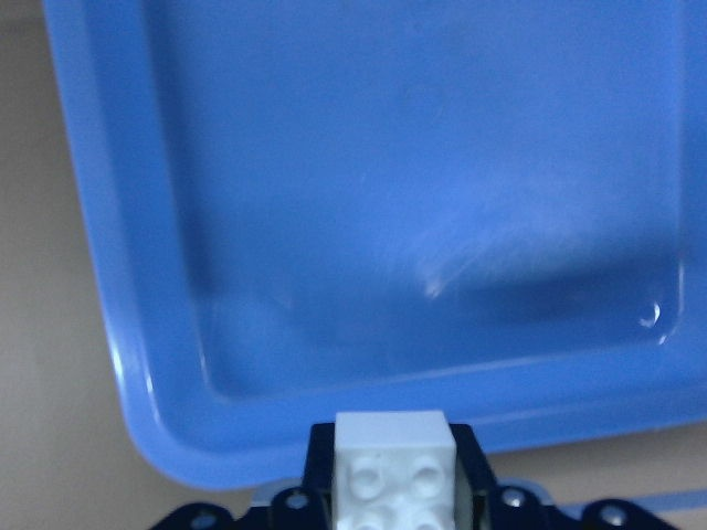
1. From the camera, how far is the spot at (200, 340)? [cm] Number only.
21.9
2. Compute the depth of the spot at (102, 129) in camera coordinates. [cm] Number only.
19.9
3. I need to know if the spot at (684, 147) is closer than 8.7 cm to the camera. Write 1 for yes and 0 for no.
0
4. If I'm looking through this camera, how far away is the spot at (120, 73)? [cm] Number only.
20.0
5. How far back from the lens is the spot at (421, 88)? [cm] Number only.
21.1
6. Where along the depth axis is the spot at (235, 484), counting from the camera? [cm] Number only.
22.4
